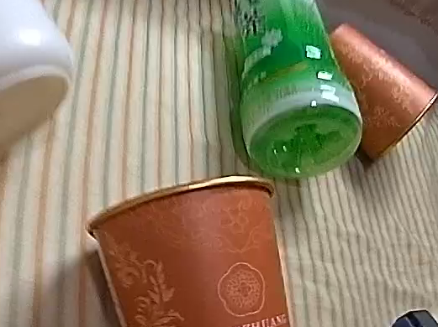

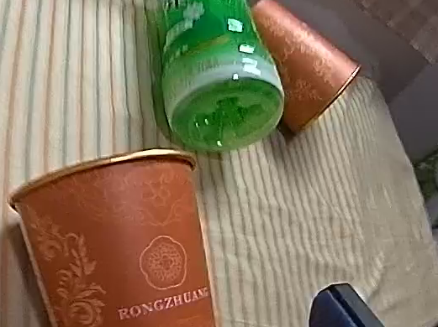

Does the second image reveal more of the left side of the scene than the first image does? no
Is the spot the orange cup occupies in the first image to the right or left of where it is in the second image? right
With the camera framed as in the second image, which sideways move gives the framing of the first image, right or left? left
